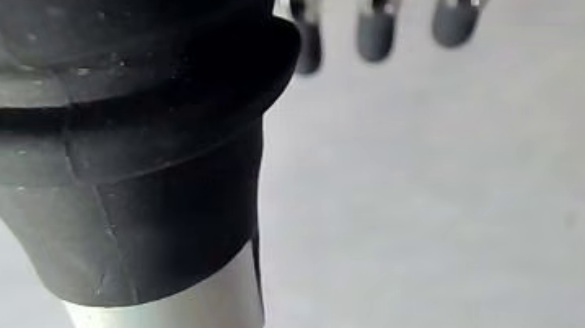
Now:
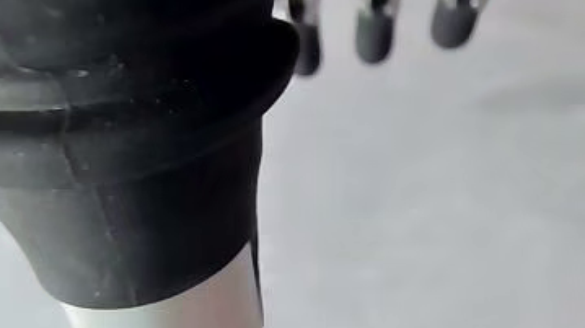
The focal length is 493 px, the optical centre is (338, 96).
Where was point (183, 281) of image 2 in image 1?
on the gripper
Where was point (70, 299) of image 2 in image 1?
on the gripper
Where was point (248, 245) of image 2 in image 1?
on the gripper
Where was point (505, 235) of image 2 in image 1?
out of view
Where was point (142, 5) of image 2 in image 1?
on the gripper
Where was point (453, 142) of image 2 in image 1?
out of view
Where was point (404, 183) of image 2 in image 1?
out of view
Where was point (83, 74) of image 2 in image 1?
on the gripper
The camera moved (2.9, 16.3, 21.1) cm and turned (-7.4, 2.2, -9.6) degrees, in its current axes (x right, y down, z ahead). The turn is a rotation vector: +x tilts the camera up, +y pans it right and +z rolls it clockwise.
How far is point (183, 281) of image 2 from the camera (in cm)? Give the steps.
Same point in image 1: it moves with the camera, so can't triangulate
Estimated depth ≈ 7.3 cm
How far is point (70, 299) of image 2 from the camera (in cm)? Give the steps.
Same point in image 1: it moves with the camera, so can't triangulate
Estimated depth ≈ 7.2 cm
